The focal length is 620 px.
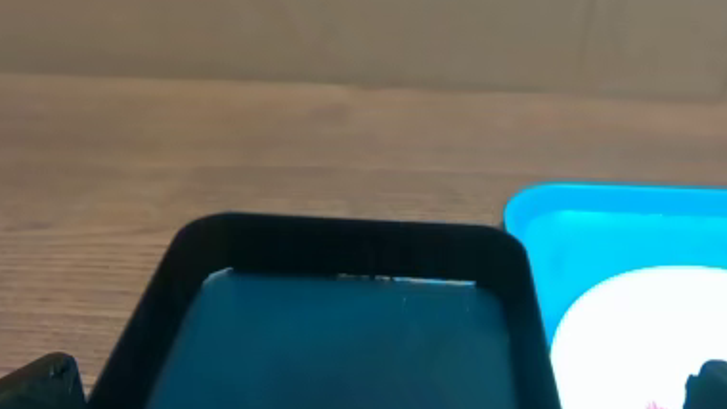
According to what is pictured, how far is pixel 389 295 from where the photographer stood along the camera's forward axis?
35.6 centimetres

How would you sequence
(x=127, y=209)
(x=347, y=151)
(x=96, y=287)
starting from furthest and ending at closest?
(x=347, y=151) > (x=127, y=209) > (x=96, y=287)

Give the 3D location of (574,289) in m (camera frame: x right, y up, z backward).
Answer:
(0.123, -0.049, -0.359)

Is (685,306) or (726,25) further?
(726,25)

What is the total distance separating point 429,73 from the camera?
0.607 metres

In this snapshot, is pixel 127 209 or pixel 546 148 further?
pixel 546 148

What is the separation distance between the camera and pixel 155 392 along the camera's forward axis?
0.987 feet

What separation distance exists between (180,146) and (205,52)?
0.154 meters

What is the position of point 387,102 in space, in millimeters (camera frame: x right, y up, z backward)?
(23, 96, -577)

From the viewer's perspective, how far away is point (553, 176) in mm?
467

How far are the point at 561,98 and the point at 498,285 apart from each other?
0.307 metres

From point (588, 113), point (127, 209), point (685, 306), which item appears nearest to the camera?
point (685, 306)

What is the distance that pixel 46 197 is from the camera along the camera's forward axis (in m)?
0.442

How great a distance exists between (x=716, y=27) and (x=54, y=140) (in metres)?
0.594

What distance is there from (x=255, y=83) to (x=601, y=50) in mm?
338

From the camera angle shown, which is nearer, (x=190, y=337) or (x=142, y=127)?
(x=190, y=337)

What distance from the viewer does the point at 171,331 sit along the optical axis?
324 millimetres

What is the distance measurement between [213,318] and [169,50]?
0.370 metres

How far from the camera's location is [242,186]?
0.455m

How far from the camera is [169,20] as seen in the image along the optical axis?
1.981 feet

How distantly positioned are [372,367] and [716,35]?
0.475m

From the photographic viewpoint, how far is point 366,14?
22.91 inches

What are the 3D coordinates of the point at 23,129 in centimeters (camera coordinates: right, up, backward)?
(-28.5, 6.4, -52.8)
